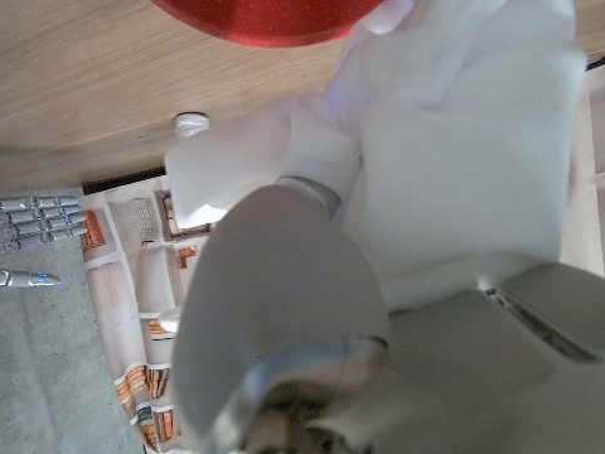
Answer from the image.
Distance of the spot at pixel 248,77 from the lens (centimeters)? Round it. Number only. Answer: 37
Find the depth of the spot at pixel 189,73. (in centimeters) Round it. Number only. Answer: 35
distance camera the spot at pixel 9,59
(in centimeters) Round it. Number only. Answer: 29
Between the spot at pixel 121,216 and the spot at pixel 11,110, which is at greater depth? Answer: spot at pixel 121,216
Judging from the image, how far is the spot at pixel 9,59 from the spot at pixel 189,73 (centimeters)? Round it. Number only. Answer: 15
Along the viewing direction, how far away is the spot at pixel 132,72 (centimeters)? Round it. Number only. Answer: 33
